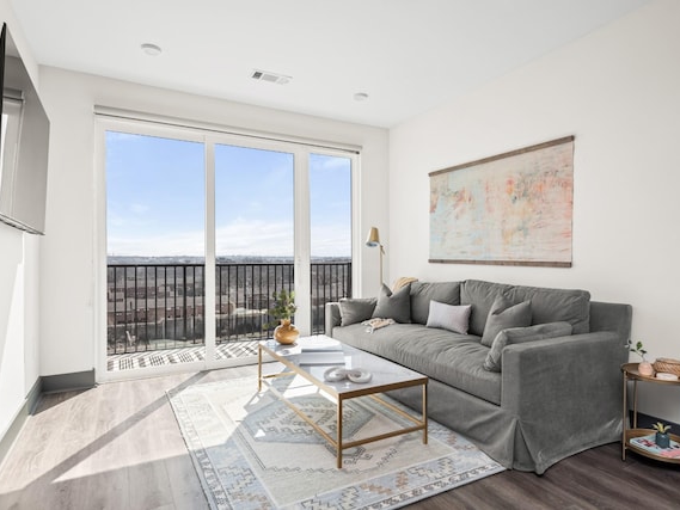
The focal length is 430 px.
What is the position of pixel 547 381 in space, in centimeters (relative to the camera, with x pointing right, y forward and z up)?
(112, 230, -68)

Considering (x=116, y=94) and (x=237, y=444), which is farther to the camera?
(x=116, y=94)

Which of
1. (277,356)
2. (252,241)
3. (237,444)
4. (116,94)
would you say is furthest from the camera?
(252,241)

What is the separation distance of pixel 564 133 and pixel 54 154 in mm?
4095

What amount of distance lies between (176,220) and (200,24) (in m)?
1.89

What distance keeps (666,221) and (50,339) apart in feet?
15.1

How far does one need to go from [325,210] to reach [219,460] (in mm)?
3143

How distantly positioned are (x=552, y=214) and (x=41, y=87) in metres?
4.23

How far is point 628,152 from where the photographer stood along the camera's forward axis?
2792 millimetres

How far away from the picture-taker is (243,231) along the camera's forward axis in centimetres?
454

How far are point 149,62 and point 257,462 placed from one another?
314 cm

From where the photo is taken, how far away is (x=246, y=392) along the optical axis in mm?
3486

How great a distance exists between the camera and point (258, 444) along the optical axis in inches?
99.3

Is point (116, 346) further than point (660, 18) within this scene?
Yes

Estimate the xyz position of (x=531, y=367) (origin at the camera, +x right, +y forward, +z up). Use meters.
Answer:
(1.00, 2.24, -0.59)

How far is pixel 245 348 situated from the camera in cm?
478

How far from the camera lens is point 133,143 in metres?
4.09

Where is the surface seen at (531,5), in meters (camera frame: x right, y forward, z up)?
(1.20, 2.67, 1.56)

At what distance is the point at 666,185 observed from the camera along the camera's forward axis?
2.58m

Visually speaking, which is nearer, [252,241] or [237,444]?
[237,444]

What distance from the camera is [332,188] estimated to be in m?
5.07

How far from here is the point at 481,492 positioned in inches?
79.8

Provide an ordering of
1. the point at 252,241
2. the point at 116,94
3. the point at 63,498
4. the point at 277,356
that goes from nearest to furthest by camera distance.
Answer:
the point at 63,498 → the point at 277,356 → the point at 116,94 → the point at 252,241
